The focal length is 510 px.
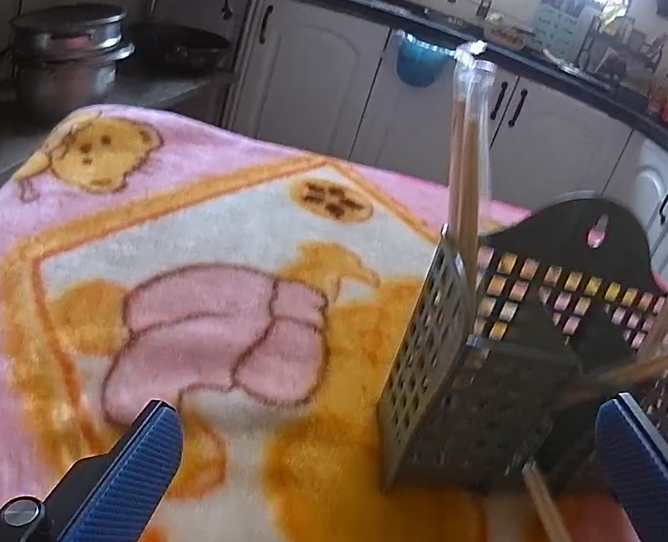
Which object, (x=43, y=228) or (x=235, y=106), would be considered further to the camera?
(x=235, y=106)

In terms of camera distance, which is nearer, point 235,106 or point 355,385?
point 355,385

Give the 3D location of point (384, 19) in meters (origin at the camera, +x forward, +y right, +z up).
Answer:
(1.382, 0.139, 0.747)

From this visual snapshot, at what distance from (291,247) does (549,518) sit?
0.293 metres

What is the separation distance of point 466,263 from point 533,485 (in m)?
0.131

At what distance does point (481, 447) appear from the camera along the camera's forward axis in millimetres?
243

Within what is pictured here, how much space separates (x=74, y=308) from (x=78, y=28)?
696 millimetres

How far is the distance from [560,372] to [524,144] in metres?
1.431

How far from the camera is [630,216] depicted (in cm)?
24.9

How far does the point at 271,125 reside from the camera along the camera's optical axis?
63.85 inches

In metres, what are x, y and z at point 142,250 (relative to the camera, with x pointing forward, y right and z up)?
(0.371, -0.146, 0.015)

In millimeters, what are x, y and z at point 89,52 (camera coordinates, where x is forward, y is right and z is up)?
(780, -445, 386)

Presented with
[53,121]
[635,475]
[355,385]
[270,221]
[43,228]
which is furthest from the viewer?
[53,121]

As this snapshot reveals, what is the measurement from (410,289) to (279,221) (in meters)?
0.136

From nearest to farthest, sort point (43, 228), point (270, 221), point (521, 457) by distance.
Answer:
1. point (521, 457)
2. point (43, 228)
3. point (270, 221)

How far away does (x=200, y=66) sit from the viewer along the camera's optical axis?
51.85 inches

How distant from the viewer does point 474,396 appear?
218mm

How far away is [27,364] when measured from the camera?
25.1 cm

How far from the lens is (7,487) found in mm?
188

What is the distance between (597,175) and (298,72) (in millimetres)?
1011

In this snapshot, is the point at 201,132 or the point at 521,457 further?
the point at 201,132

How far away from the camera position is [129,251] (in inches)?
14.39

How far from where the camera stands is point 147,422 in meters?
0.099
